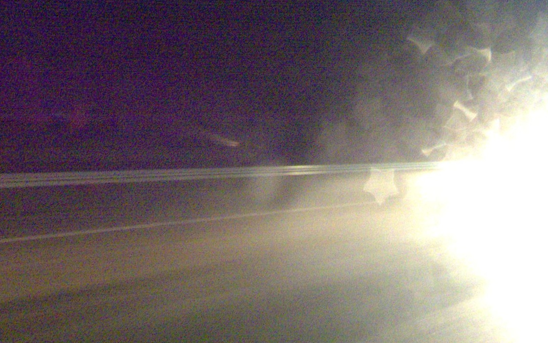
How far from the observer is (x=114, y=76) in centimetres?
2829

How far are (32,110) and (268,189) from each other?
17319mm

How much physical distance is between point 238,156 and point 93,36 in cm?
1129

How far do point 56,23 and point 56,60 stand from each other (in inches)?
74.2

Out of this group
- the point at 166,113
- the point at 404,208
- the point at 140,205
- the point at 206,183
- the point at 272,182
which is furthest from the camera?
the point at 166,113

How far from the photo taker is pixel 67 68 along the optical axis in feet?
90.9

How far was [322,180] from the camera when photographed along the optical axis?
60.8 feet

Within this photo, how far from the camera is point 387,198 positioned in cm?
1286

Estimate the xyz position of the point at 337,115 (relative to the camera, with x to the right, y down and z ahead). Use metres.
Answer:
(5.48, -4.58, 40.87)

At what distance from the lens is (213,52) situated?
1872 cm

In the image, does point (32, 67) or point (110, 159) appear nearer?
point (110, 159)

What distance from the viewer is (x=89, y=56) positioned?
91.2 ft

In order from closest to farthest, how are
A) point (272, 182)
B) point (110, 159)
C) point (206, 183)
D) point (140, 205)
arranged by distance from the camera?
1. point (140, 205)
2. point (206, 183)
3. point (272, 182)
4. point (110, 159)

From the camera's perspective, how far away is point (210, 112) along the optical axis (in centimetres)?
2731

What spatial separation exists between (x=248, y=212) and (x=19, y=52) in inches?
869

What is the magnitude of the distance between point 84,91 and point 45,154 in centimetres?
1694

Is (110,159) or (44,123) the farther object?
(44,123)

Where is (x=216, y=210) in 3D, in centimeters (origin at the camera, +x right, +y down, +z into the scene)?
(-122, 81, 1088)

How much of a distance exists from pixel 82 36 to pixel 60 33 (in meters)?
1.14

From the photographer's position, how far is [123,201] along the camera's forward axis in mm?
12666

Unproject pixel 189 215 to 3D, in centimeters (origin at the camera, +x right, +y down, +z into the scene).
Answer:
(-165, 83, 1003)

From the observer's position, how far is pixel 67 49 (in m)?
27.7
